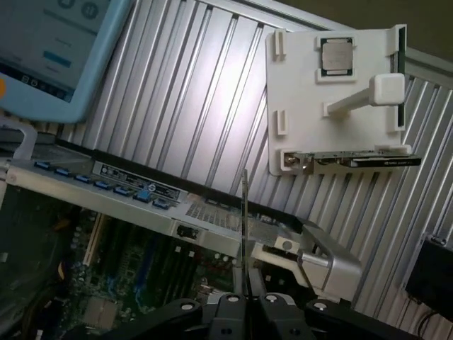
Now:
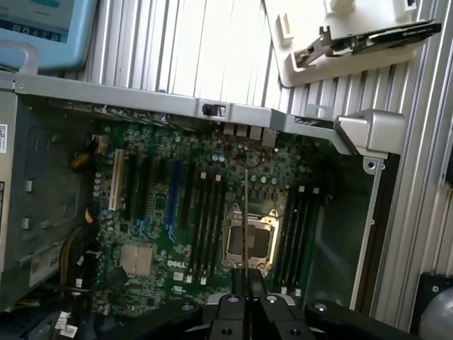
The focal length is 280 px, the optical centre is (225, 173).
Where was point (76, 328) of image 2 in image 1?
out of view
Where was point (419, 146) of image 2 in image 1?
[387, 251]
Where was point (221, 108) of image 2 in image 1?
[195, 233]
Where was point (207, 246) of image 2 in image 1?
hidden
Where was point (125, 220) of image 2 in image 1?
[97, 274]
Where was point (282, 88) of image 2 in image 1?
[269, 174]
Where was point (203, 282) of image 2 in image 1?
out of view
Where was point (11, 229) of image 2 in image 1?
out of view
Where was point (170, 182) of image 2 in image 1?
[146, 247]
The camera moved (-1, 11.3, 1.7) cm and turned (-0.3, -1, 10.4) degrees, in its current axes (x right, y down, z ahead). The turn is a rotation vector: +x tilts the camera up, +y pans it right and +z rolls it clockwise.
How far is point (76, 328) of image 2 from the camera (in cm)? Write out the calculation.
Match in image 1: out of view, so can't triangulate
Estimated depth ≈ 36.1 cm
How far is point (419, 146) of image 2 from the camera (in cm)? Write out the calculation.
Match in image 1: (387, 251)
Lens distortion: small
With the camera's turn undone = (387, 251) rotated by (0.3, 1, -10.4) degrees = (405, 219)
Shift in y = 219 - 146 = 73 px
Pixels from centre = 219 - 173 = 46 px
Depth = (focal length × move down - pixels from centre × move ahead) / shift = (280 × 11.3 - 46 × 1.7) / 73 = (3164 - 78.2) / 73 = 3085.8 / 73 = 42.3 cm
